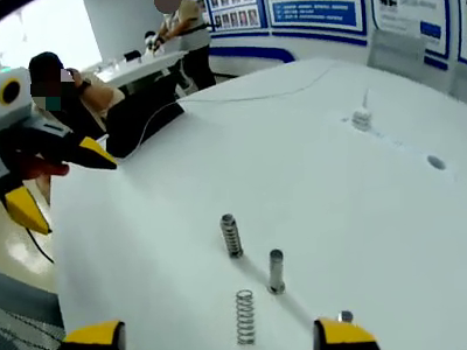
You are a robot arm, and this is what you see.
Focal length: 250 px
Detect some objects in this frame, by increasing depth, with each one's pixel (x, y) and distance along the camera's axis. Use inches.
metal coil spring: [245, 328]; 8.1 in
metal bolt: [276, 282]; 8.4 in

